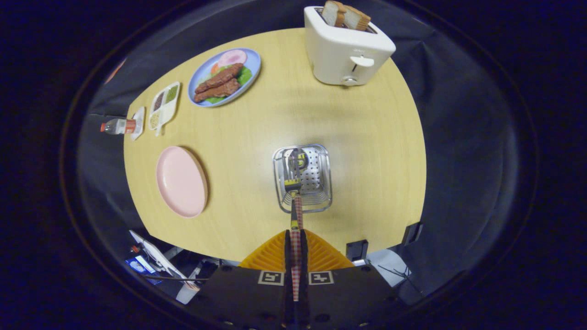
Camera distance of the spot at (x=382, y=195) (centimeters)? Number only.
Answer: 29.1
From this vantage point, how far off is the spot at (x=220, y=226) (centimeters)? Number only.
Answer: 31.8
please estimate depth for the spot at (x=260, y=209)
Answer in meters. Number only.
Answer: 0.306
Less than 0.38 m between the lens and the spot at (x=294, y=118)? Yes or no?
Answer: Yes
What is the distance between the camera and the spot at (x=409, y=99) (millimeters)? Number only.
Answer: 261
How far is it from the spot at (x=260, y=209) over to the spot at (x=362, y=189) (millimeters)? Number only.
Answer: 225
